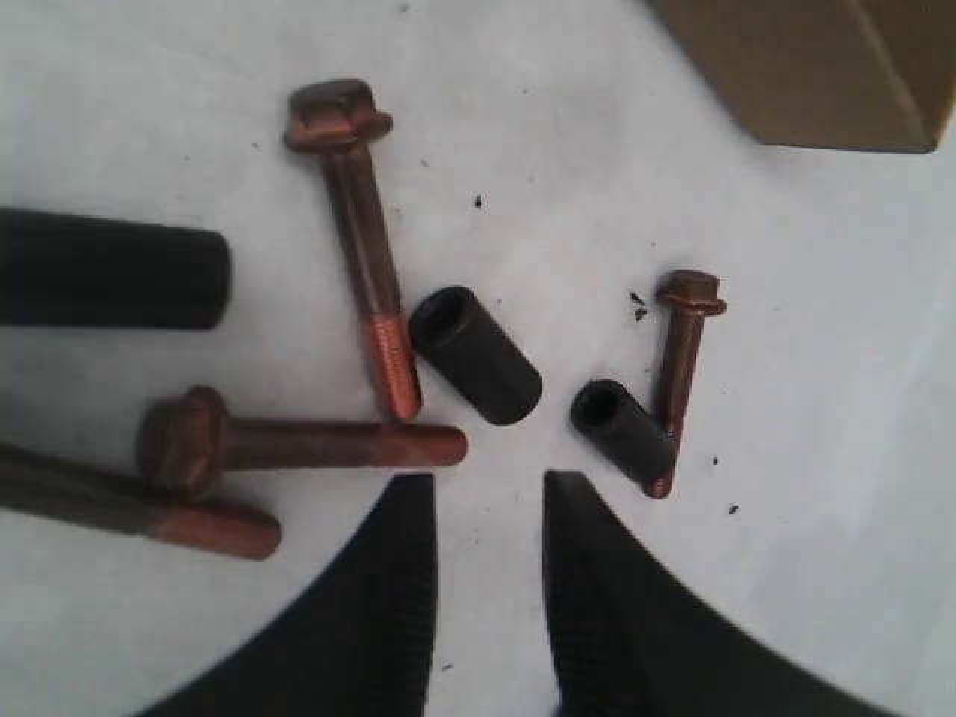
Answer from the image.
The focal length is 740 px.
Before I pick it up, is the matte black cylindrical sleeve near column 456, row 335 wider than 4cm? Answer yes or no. no
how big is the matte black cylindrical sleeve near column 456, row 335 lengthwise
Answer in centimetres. 3.7cm end to end.
